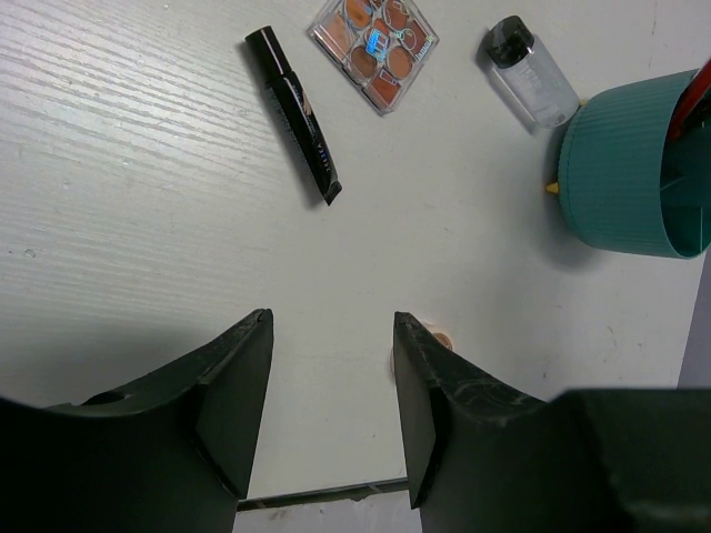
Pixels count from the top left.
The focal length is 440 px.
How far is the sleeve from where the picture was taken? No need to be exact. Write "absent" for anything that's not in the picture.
absent
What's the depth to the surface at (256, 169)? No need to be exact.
10 in
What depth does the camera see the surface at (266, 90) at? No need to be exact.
10 in
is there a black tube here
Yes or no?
yes
